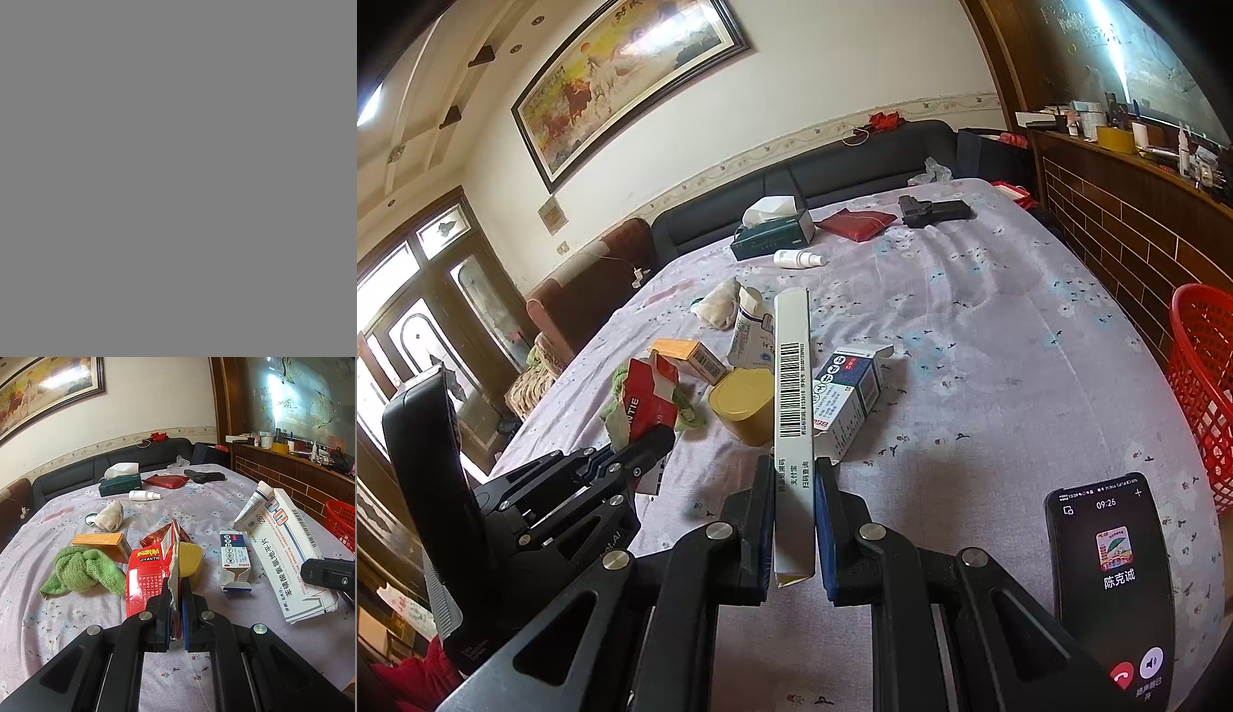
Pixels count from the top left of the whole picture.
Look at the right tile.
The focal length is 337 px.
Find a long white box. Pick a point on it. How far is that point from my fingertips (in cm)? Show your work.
Where the fingertips would meet: pixel (791, 470), depth ≈ 12.9 cm
Long white box: pixel (793, 394), depth ≈ 12.2 cm
Ahead = object depth − fingertip depth = 12.2 − 12.9 = -0.7 cm
Right of the fingertips ≈ 0.1 cm
Down from the fingertips ≈ -3.0 cm
Distance = √(ahead² + right² + down²) = √((-0.7)² + 0.1² + (-3.0)²) = 3.1 cm
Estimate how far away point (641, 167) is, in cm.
171.6
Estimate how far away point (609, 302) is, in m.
1.687
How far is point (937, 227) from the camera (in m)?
0.431
